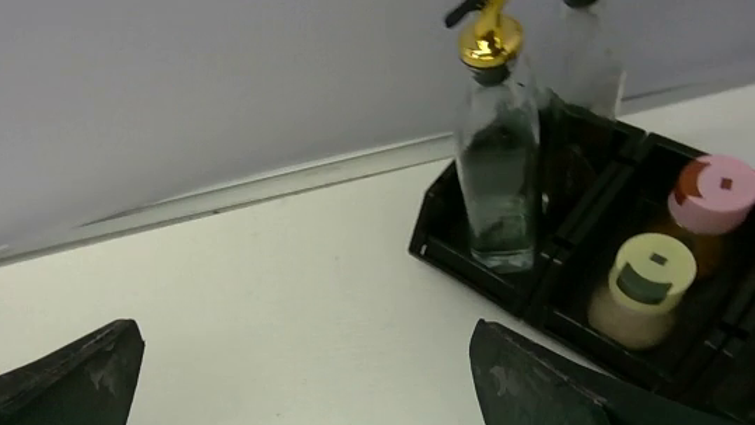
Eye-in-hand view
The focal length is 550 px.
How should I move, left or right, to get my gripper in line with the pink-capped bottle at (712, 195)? right
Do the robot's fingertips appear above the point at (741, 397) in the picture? Yes
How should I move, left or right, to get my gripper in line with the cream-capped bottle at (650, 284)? right
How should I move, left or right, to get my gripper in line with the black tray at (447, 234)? right
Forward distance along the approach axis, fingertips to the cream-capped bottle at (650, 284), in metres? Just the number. 0.143
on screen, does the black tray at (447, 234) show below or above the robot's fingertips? Above
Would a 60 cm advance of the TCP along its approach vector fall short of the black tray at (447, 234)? No
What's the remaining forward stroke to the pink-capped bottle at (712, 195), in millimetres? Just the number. 196
